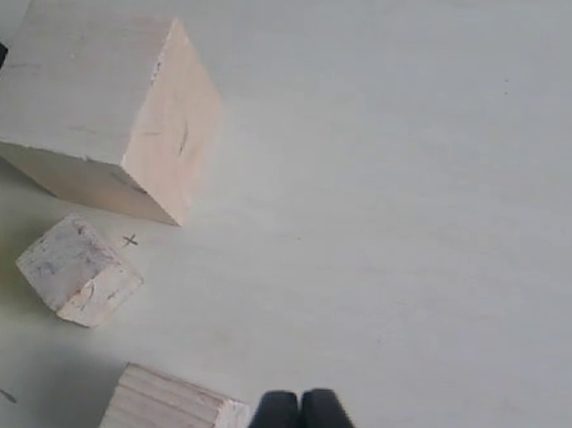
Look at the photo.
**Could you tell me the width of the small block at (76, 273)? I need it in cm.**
Maybe 5.3 centimeters.

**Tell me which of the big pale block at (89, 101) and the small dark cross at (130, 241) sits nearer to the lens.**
The big pale block is the nearer one.

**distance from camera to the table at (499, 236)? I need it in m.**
It's about 0.324 meters away.

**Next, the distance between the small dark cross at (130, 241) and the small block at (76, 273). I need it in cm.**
I'd say 5.1 centimeters.

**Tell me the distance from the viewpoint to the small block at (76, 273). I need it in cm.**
I'd estimate 31.4 centimeters.

